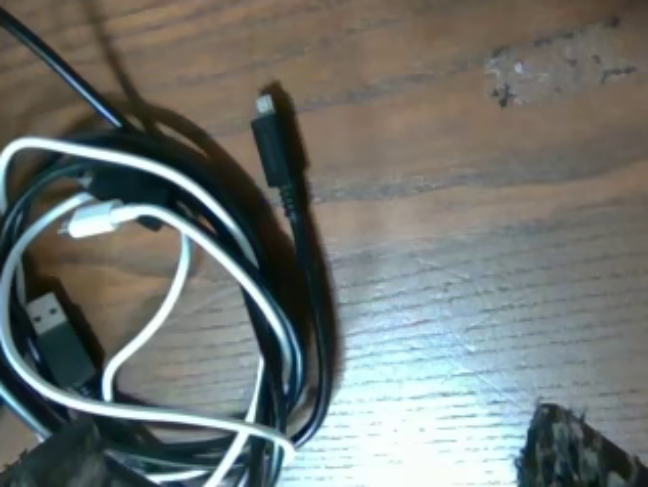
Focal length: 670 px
Question: which is nearer, the surface at x=510, y=140 or the surface at x=350, y=483
Options: the surface at x=350, y=483 | the surface at x=510, y=140
Answer: the surface at x=510, y=140

Question: Find the depth of the surface at x=450, y=13.
Options: 18.1 cm | 34.5 cm | 9.5 cm
Answer: 18.1 cm

Question: So how far away from us is the surface at x=448, y=232 in this picture?
Options: 19.4 cm | 28.9 cm
Answer: 19.4 cm

Question: Measure the surface at x=350, y=483 to the surface at x=628, y=54, straight line.
Options: 10.1 cm | 15.4 cm
Answer: 15.4 cm

Question: Checking: how far is the surface at x=29, y=281 from my camera right now?
Options: 39.6 cm | 23.8 cm
Answer: 23.8 cm

